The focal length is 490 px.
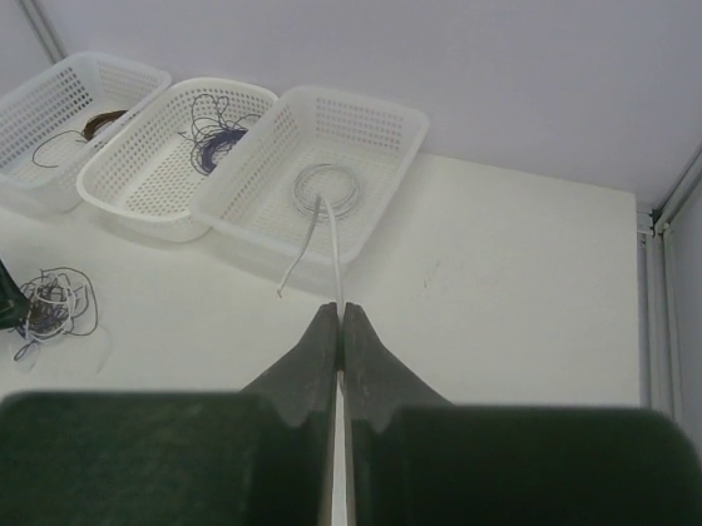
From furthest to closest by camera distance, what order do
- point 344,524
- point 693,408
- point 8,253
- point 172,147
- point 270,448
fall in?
point 172,147, point 8,253, point 693,408, point 344,524, point 270,448

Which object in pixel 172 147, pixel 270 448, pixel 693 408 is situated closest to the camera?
pixel 270 448

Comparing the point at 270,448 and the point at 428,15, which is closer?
the point at 270,448

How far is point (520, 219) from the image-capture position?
817 mm

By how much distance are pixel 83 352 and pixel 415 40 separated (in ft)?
2.23

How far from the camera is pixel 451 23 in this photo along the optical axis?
72.2 centimetres

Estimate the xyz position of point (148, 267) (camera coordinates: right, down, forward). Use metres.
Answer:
(-0.319, 0.006, 0.771)

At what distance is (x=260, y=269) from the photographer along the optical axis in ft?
2.50

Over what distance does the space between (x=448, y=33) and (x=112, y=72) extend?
27.18 inches

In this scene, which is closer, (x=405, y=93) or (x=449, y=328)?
(x=449, y=328)

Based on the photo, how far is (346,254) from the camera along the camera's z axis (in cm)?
64.6

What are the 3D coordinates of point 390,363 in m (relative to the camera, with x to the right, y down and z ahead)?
(0.008, 0.019, 0.094)

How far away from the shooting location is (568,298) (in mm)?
720

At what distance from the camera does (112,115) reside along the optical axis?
1004 mm

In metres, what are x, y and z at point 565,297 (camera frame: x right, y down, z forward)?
(0.318, 0.050, 0.722)

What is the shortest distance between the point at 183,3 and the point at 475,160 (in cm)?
59.2

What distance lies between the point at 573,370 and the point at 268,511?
27.25 inches

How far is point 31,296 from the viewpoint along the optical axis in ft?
2.42

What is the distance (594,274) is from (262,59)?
672mm

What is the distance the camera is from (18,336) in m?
0.70

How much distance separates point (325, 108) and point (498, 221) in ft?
1.21

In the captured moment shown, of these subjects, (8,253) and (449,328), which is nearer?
(449,328)

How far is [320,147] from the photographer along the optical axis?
0.93m
